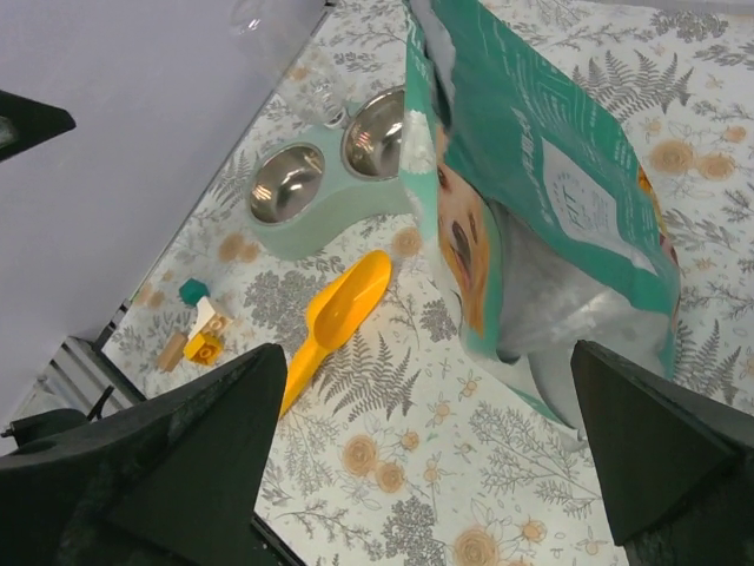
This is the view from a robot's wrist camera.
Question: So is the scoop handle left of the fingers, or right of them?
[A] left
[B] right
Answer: [A]

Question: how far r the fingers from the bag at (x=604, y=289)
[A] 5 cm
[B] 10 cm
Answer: [B]

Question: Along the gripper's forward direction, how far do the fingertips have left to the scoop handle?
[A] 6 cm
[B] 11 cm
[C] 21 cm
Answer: [C]

